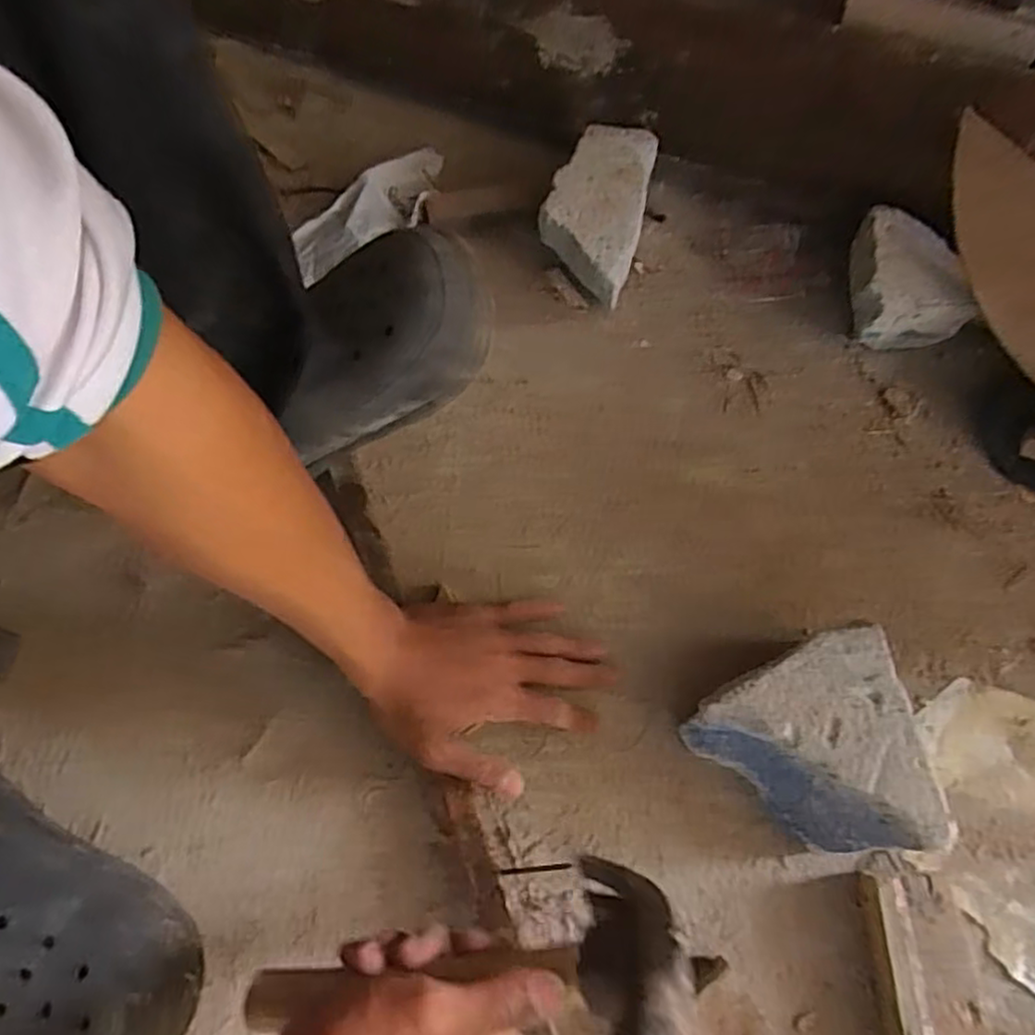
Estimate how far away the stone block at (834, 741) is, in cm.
45.0
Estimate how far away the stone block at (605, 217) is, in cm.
60.8
